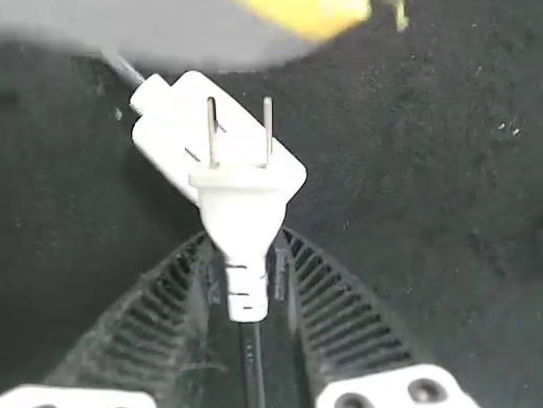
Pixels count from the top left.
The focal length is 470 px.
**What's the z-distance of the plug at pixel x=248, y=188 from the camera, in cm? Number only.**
10.9

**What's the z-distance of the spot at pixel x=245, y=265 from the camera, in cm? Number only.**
11.6

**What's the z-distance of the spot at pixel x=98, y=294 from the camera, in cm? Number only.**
15.1

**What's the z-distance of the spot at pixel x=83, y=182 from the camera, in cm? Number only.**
14.9

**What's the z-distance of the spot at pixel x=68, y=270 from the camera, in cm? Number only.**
14.9

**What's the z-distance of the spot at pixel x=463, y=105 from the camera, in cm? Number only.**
18.3

